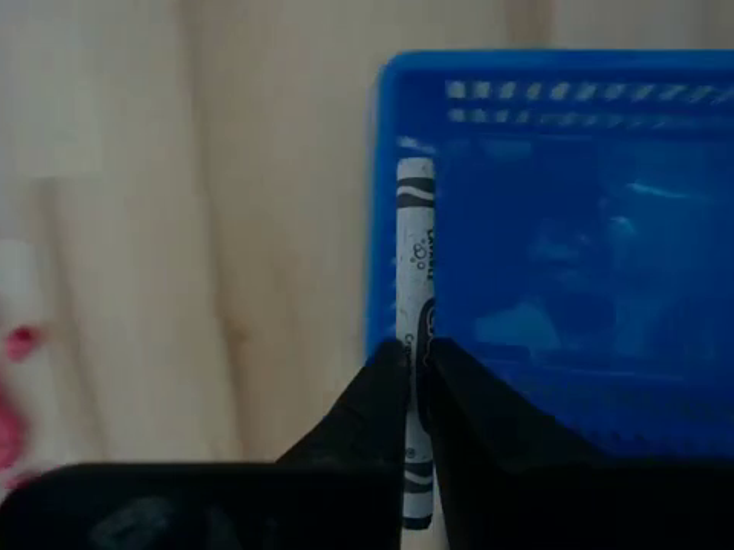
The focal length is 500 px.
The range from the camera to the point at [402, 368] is 3.5 inches.
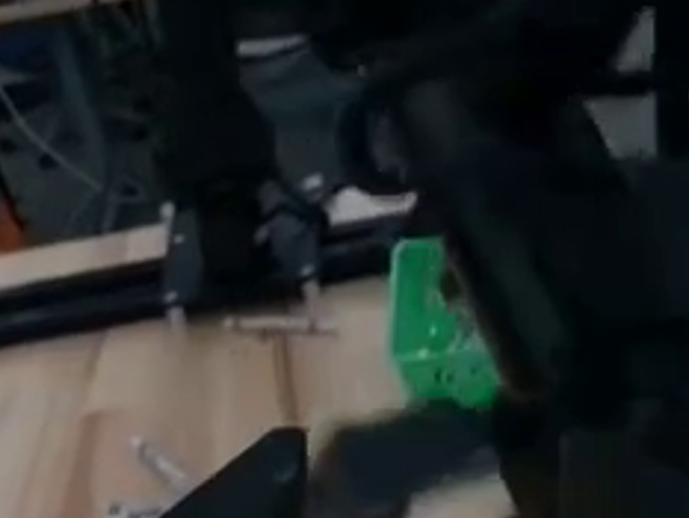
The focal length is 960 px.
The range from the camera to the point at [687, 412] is 9.3 inches.
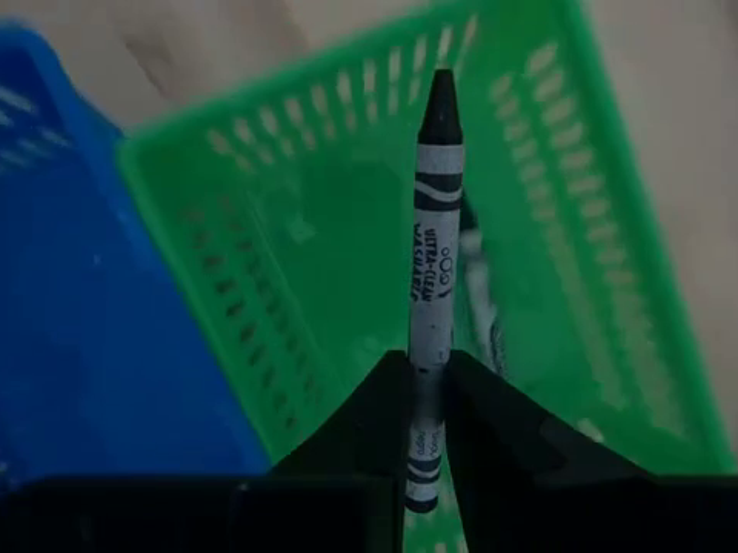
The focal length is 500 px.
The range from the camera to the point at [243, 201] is 6.5 inches.
